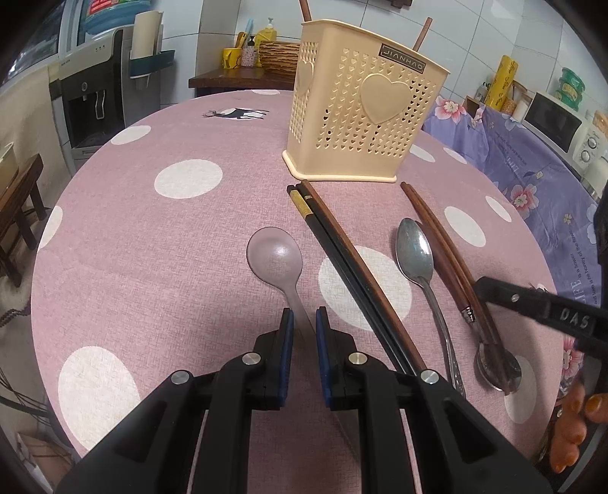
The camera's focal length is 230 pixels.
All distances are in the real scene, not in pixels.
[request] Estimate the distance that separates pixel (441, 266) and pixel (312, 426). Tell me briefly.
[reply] Around 15.9 centimeters, point to point.
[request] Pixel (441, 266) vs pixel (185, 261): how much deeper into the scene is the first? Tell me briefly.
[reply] Close to 3.4 centimeters.
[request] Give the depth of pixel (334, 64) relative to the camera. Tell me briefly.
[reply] About 13.2 centimeters from the camera.
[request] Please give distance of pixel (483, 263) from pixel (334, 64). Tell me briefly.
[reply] Somewhere around 24.4 centimeters.
